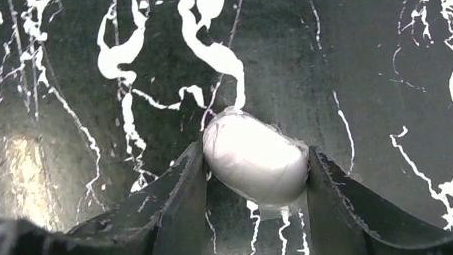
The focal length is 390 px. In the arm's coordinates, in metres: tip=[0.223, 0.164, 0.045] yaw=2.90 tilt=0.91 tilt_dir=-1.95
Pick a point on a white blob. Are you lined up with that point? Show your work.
White blob: pixel (260, 163)
Going straight down, the gripper lands at: (258, 156)
Offset right in the picture ≈ -0.003 m
Offset up in the picture ≈ -0.001 m
Picture right, in the arm's axes = (cos(yaw), sin(yaw)) = (cos(2.90), sin(2.90)) = (-0.971, 0.239)
Picture up, in the arm's axes = (-sin(yaw), cos(yaw)) = (-0.239, -0.971)
Move = offset right · picture right + offset up · picture up = -0.003 · (-0.971, 0.239) + (-0.001) · (-0.239, -0.971) = (0.003, 0.000) m
Goal = tip + move = (0.223, 0.164) + (0.003, 0.000) = (0.226, 0.164) m
Distance to move = √(0.003² + 0.000²) = 0.003 m
Lined up (within 0.02 m)? 0.003 < 0.02, so yes
